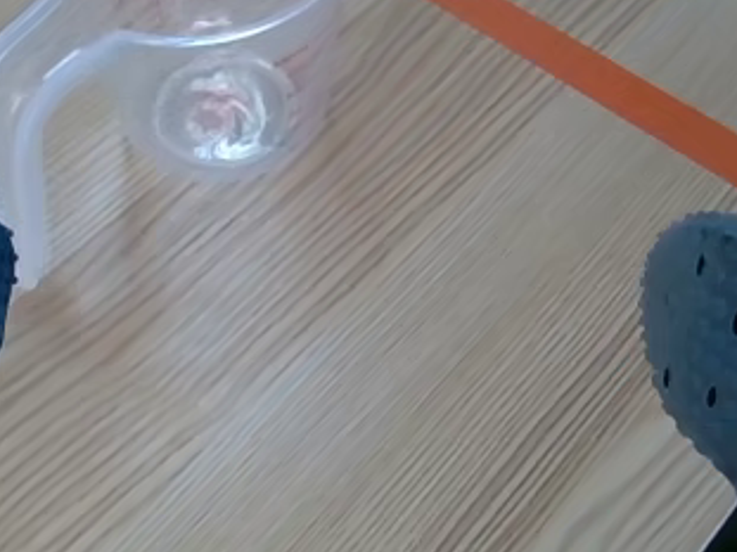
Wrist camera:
How far away does the surface at (x=560, y=406) sit from the point where this was shot? Answer: Roughly 0.290m from the viewpoint.
Any idea how far the surface at (x=560, y=406) is from the surface at (x=510, y=202)? Answer: Looks like 0.073m.
What's the straight distance from the surface at (x=330, y=124) over to the surface at (x=385, y=1)? Answer: Approximately 0.064m.
Camera-to-surface at (x=719, y=84) range? Answer: 0.355m from the camera.
How far is the surface at (x=719, y=84) from the surface at (x=107, y=349)? Answer: Straight line: 0.237m.
